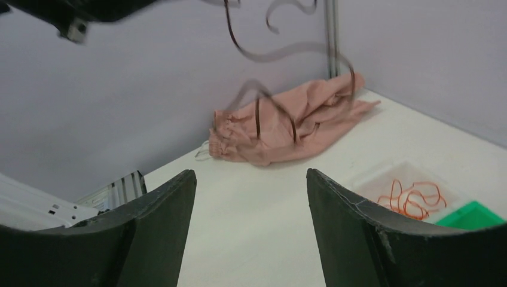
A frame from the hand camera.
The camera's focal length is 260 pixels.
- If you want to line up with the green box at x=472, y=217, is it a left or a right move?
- Right
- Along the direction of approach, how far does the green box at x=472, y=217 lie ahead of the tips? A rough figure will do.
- Around 7 centimeters
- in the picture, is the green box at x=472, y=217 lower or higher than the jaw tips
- Lower
